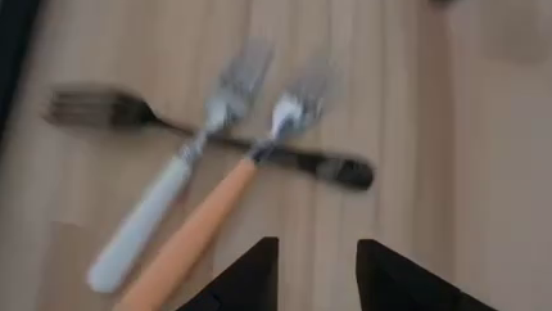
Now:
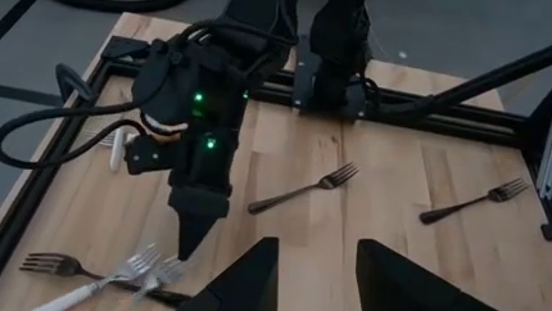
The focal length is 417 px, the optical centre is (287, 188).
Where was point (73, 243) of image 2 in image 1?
[127, 67]
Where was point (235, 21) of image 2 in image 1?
moved
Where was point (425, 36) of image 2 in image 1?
out of view
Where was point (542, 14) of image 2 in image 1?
out of view
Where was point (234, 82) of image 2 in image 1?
moved
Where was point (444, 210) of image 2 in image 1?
out of view
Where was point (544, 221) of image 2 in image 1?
out of view
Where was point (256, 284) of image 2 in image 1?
on the gripper
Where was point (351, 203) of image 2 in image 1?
out of view
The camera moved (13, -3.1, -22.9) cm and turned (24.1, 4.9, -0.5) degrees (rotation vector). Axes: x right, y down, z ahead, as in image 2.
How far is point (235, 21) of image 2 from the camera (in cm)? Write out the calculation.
Same point in image 1: it moved, so can't triangulate
Estimated depth ≈ 41.1 cm
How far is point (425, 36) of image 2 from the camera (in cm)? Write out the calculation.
Same point in image 1: out of view, so can't triangulate
Estimated depth ≈ 259.6 cm
